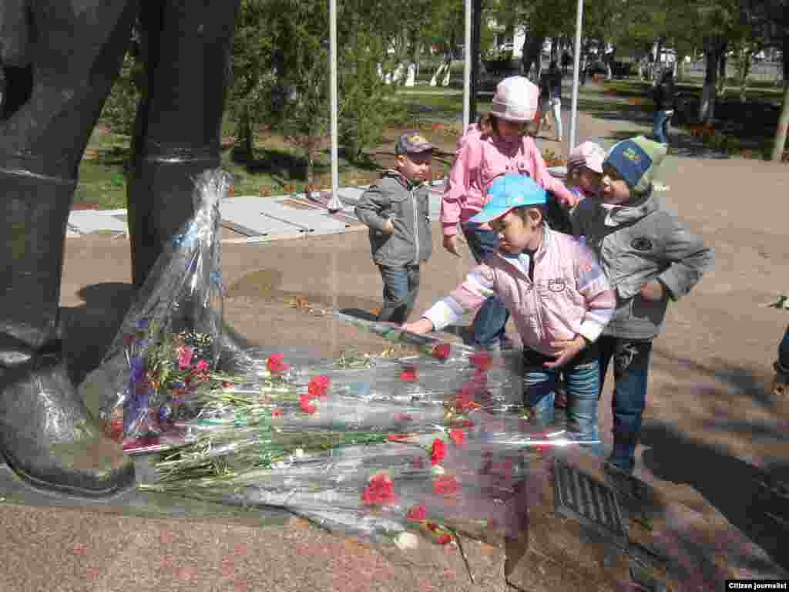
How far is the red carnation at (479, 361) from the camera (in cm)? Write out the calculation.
Edges: (469, 359), (492, 359)
Physical size ≈ 8.0 cm
Size in the image = 492 − 469 = 23 px
Focal length ≈ 940 px
Depth = focal length × physical size ÷ size in the image = 940 × 8.0 ÷ 23 = 327.0 cm
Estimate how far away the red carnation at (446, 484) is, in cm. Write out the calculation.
Edges: (433, 484), (457, 484)
Physical size ≈ 6.8 cm
Size in the image = 457 − 433 = 24 px
Depth = focal length × physical size ÷ size in the image = 940 × 6.8 ÷ 24 = 266.3 cm
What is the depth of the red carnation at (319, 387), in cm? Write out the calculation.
Edges: (318, 375), (318, 397)
Physical size ≈ 7.3 cm
Size in the image = 397 − 375 = 22 px
Depth = focal length × physical size ÷ size in the image = 940 × 7.3 ÷ 22 = 311.9 cm
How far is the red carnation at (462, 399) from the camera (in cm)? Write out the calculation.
Edges: (463, 387), (463, 411)
Physical size ≈ 8.0 cm
Size in the image = 411 − 387 = 24 px
Depth = focal length × physical size ÷ size in the image = 940 × 8.0 ÷ 24 = 313.3 cm
